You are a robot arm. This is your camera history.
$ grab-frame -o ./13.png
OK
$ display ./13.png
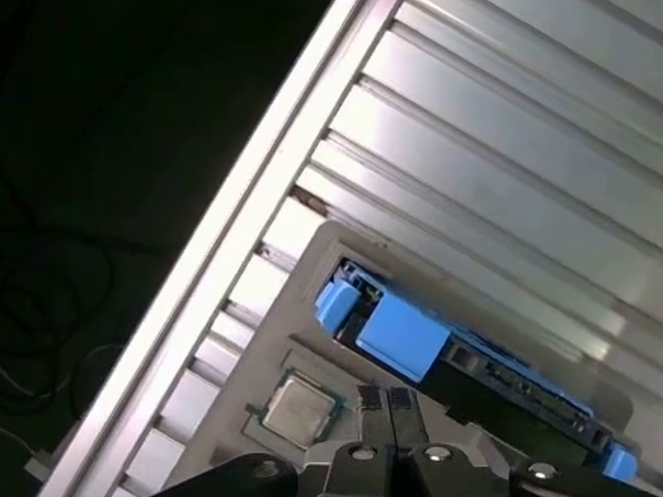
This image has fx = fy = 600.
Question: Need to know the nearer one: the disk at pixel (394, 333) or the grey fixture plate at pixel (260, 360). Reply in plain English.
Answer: The disk, it seems.

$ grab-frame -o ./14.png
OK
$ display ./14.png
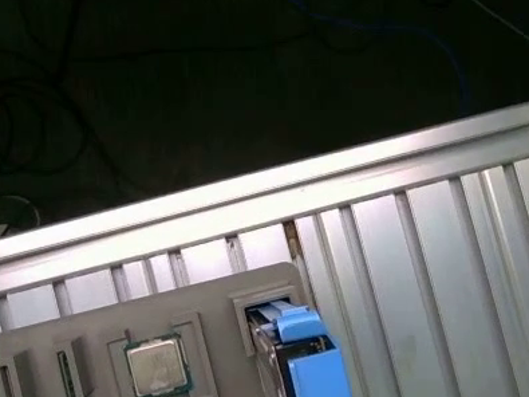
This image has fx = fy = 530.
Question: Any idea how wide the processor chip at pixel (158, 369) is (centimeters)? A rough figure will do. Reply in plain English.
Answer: Probably around 4 cm.

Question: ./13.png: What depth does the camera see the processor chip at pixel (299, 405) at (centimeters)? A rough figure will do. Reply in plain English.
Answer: Around 34 cm.

